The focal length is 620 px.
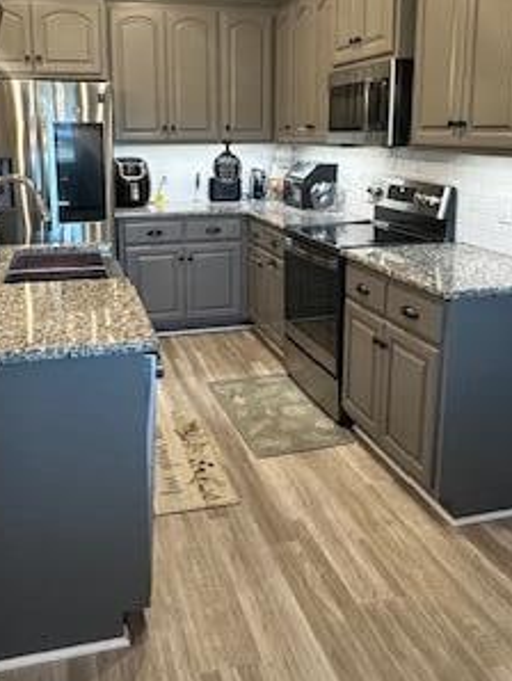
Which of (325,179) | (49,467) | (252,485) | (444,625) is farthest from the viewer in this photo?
(325,179)

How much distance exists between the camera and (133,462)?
5.92ft

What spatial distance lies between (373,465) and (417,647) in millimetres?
1014

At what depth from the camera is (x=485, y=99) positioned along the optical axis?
2.31 m

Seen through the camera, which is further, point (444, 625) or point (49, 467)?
point (444, 625)

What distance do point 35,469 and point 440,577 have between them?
1428mm

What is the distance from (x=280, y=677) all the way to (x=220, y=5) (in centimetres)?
413

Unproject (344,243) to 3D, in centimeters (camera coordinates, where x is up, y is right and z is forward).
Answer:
(51, 43, 310)

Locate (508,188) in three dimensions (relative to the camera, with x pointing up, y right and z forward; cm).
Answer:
(69, 111, 273)

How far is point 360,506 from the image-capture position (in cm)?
267

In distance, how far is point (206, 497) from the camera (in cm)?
269

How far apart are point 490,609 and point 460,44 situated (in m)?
2.05

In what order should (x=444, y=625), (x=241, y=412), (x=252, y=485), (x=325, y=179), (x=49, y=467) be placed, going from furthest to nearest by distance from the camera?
(x=325, y=179) > (x=241, y=412) > (x=252, y=485) > (x=444, y=625) > (x=49, y=467)

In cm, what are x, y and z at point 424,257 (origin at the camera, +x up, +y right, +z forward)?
(39, 74, 277)

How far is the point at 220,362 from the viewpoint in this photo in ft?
13.3

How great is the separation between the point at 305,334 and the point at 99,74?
7.62 ft

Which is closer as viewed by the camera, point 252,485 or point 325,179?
point 252,485

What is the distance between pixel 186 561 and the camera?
2329 mm

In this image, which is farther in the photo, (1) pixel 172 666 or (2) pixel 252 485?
(2) pixel 252 485

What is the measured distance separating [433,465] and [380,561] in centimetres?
41

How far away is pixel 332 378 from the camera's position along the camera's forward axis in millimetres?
3239

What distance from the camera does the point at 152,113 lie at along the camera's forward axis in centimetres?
431

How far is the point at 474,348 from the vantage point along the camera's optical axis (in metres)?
2.37
